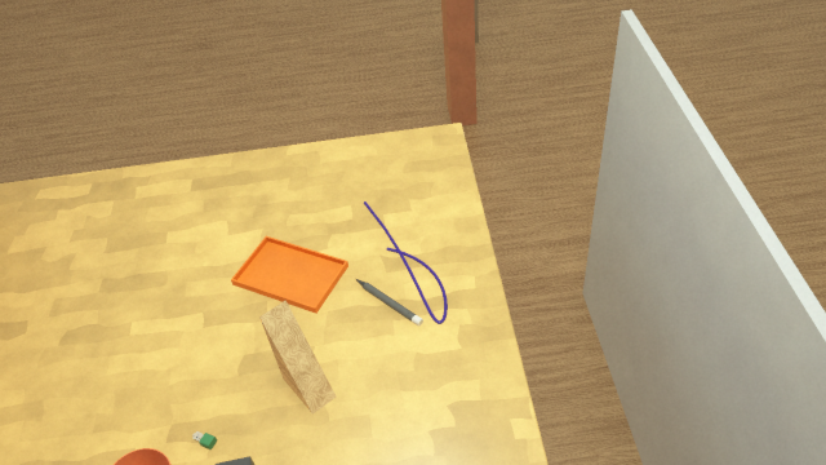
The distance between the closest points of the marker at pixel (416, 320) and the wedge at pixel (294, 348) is 15.9 centimetres.
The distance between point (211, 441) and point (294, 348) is 17.8 centimetres.
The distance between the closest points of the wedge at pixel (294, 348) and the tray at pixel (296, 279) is 9.6 centimetres.
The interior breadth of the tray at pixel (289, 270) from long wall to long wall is 10.5 centimetres.
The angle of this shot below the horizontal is 46°.
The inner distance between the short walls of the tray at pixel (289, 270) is 16.3 centimetres.
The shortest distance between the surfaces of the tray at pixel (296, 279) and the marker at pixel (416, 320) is 2.8 centimetres.
